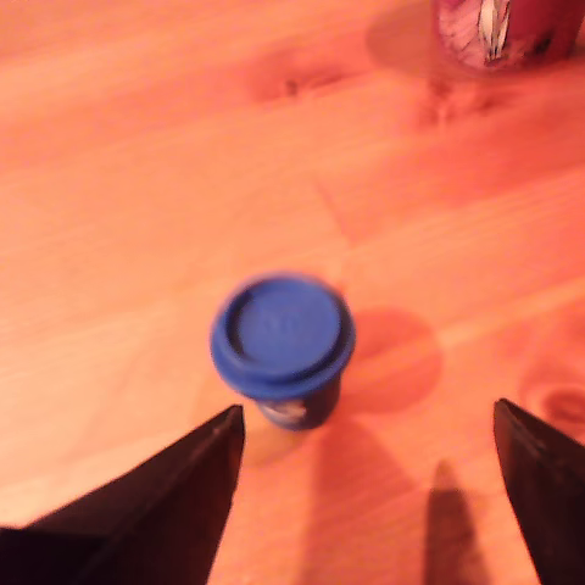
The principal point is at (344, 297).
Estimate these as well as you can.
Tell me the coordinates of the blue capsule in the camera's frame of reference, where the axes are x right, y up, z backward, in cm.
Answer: (-1.4, -1.2, -13.1)
